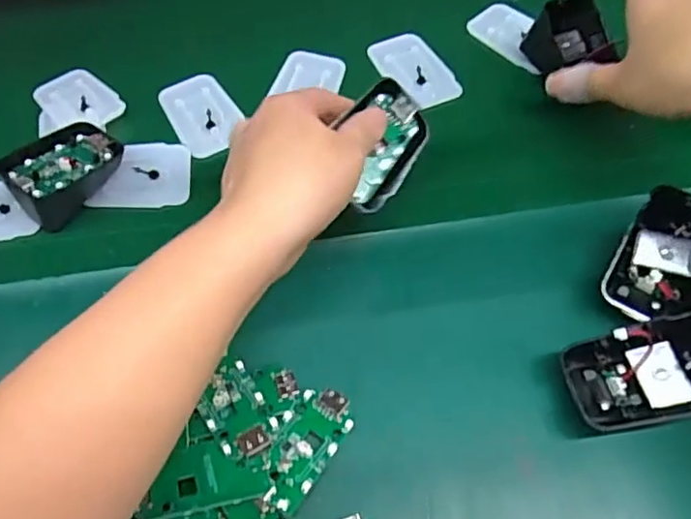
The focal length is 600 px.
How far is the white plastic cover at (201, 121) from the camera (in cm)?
40.8
